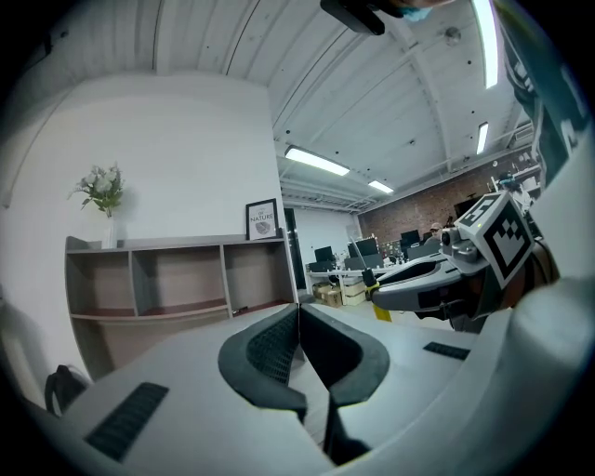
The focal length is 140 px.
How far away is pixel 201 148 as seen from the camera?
59.4 centimetres

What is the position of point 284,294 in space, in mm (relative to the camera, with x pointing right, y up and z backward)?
(-59, -276, -630)

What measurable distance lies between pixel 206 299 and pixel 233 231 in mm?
326

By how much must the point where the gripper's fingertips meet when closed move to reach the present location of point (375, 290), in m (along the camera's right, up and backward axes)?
(0.090, -0.016, -0.047)

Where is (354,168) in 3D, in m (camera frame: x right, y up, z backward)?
(1.339, 1.579, -2.971)

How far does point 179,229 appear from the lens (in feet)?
1.607

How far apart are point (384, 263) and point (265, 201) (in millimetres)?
2349

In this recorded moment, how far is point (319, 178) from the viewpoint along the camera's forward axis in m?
3.110

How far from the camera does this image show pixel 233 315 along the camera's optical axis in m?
0.489

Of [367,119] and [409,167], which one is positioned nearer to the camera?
[367,119]

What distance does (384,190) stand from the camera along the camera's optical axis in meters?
3.441

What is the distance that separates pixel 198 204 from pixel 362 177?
3.683m

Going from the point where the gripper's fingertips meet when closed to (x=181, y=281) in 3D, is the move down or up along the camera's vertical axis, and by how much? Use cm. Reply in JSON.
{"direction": "down", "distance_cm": 13.0}

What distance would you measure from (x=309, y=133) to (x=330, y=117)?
401 millimetres

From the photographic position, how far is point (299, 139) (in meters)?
1.968

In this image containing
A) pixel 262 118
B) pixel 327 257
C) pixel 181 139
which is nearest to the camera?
pixel 181 139

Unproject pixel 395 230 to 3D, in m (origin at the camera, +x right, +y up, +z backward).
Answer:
(3.574, 0.211, -4.505)

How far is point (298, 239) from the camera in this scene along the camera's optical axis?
4057 mm

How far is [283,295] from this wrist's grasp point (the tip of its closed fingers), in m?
0.585

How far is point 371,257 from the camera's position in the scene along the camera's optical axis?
2357 mm

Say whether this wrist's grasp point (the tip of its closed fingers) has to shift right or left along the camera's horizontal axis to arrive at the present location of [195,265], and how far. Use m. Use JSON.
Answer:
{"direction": "left", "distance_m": 0.431}

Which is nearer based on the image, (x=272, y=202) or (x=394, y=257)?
(x=272, y=202)

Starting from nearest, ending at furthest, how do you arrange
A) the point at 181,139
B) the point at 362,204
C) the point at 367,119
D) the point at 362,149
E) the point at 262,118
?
1. the point at 181,139
2. the point at 262,118
3. the point at 367,119
4. the point at 362,149
5. the point at 362,204

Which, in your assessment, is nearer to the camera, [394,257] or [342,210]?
[394,257]

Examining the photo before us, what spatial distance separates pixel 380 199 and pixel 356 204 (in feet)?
3.250

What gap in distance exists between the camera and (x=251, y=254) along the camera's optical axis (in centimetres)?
64.6

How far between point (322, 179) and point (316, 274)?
8.029ft
